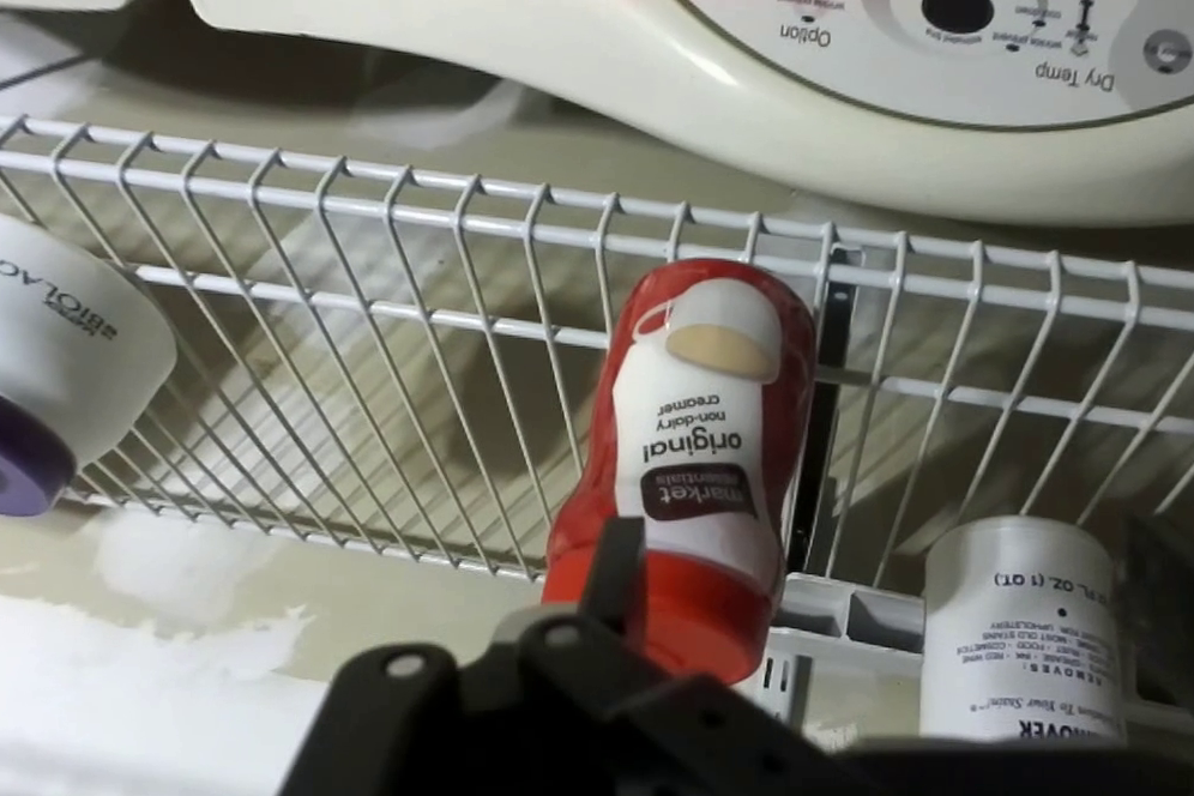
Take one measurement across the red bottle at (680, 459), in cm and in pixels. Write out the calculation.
Actual span ≈ 6.2 cm
Endpoints: (590, 434), (786, 489)
Span in pixels = √((786 - 590)² + (489 - 434)²) = 204 px
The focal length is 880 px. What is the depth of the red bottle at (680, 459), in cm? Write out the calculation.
Depth = focal length · actual span / span in pixels = 880 · 6.2 / 204 = 26.7 cm
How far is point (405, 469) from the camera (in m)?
0.461
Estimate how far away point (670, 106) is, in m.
0.455
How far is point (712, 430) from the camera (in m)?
0.252
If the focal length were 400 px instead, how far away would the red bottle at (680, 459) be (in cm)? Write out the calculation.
Depth = focal length · actual span / span in pixels = 400 · 6.2 / 204 = 12.2 cm
